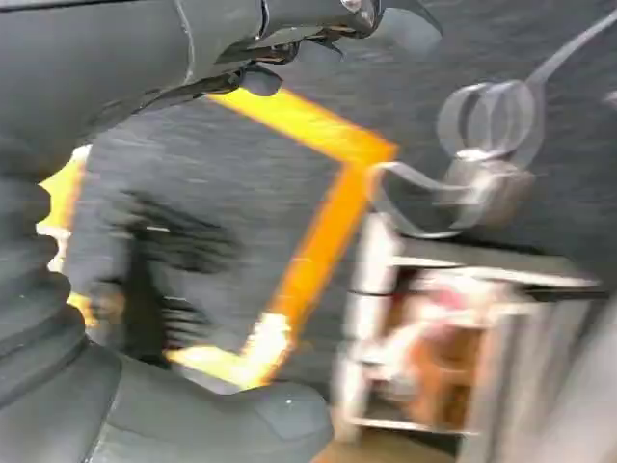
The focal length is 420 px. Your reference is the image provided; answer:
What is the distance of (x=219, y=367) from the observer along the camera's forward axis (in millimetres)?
794

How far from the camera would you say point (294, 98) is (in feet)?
2.013

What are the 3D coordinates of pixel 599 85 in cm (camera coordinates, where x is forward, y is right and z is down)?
(52.0, 38.9, -19.7)

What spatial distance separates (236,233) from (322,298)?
0.604 feet

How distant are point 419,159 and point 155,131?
397mm

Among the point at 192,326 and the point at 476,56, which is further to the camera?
the point at 192,326

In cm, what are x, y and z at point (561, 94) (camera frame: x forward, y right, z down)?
(53.0, 34.1, -18.6)

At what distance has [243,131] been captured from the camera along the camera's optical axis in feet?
2.093

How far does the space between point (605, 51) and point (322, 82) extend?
1.239ft

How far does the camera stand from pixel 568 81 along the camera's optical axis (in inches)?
20.61

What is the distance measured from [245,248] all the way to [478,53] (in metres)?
0.457

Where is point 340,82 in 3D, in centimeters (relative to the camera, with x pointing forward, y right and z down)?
(59.0, 4.7, -21.1)

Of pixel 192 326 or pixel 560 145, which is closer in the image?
pixel 560 145

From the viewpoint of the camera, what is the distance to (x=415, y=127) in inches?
23.43

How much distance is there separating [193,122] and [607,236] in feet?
2.144

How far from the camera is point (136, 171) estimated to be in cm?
66.9

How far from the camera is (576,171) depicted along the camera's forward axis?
0.564 m

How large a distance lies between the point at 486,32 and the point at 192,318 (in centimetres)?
64.7

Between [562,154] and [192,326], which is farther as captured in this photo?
[192,326]

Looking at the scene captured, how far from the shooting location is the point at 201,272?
725 millimetres

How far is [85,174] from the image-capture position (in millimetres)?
676
